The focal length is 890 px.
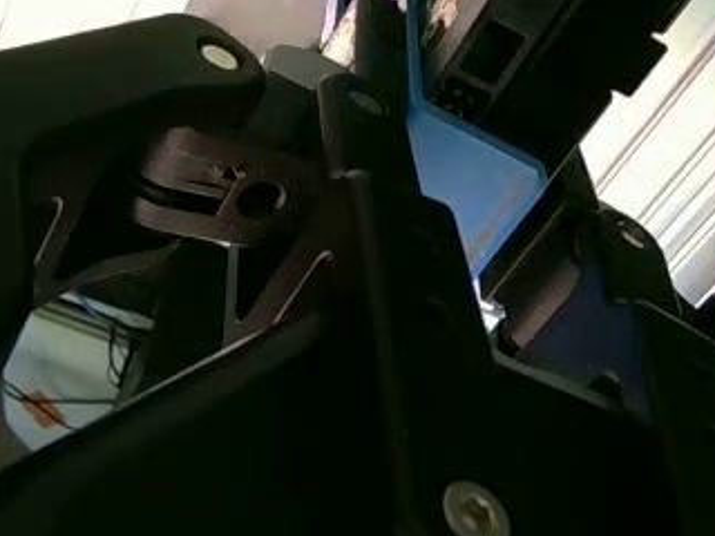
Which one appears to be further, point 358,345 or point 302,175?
point 302,175

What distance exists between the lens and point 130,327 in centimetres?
147.3

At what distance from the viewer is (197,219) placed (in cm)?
10.8

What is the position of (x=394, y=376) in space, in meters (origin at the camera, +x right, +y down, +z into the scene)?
(0.003, 0.009, 0.075)

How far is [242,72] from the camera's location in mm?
106

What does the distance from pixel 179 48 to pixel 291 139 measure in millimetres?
18

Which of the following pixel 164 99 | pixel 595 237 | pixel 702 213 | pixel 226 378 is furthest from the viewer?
pixel 702 213

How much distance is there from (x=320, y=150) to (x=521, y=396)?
4.0 centimetres

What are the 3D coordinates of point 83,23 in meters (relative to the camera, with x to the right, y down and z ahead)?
(-0.155, -0.138, 0.491)

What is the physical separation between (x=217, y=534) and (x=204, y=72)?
2.21 inches

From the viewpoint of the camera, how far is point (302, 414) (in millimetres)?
78

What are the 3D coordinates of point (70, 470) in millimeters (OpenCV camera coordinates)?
(-20, 14, 65)

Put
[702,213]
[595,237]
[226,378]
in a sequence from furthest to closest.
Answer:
[702,213] > [595,237] > [226,378]

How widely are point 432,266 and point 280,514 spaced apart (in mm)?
30

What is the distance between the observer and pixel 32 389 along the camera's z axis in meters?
1.67

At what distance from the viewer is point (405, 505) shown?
0.07m

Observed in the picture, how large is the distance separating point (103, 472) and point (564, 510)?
0.04 metres

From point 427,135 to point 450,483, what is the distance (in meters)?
0.07

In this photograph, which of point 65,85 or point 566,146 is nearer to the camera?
point 65,85

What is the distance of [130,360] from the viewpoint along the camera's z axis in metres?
1.54

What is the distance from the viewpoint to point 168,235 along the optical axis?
4.26 inches

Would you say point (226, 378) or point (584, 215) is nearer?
point (226, 378)

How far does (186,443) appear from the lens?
7.0 centimetres
